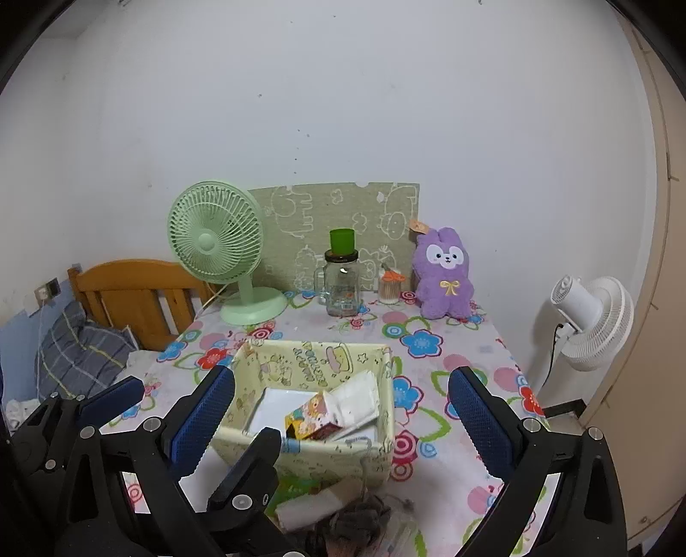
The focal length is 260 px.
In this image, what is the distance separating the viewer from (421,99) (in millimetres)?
485

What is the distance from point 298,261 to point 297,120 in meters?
0.370

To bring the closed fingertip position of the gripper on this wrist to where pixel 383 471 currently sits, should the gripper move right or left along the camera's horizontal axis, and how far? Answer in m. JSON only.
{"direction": "right", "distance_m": 0.040}

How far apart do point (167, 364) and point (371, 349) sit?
405mm

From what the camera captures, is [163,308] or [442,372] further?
[163,308]

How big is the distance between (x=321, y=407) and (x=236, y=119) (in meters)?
0.682

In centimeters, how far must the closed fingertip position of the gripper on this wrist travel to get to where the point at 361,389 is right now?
18.7

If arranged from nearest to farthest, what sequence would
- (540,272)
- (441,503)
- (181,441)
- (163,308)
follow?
(181,441) → (441,503) → (540,272) → (163,308)

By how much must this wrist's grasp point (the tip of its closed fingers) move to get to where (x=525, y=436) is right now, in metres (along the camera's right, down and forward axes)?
(0.055, 0.007, -0.072)

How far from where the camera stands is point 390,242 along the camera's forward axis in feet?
2.143

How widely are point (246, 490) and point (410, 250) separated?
0.651 meters

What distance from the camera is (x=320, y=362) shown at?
0.343 m

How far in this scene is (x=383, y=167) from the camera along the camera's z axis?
1.884 feet

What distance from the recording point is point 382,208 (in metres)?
0.618

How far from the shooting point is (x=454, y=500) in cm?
20.6

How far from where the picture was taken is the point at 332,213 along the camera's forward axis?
2.086ft

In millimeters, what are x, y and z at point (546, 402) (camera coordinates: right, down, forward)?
(980, 516, 895)

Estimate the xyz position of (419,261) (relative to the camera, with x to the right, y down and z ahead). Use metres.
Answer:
(0.179, -0.075, 0.583)

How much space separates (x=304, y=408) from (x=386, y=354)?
4.66 inches

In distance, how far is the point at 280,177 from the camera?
0.604 metres

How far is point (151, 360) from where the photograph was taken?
0.576 meters

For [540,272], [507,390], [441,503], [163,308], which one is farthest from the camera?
[163,308]

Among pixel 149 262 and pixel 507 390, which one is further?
pixel 149 262

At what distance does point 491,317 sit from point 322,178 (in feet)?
2.060

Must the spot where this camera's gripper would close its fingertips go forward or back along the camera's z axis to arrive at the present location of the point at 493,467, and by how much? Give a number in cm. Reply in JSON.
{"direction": "back", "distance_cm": 6.8}

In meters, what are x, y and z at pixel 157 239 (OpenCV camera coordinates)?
(-0.598, -0.176, 0.695)

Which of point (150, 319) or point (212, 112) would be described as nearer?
point (212, 112)
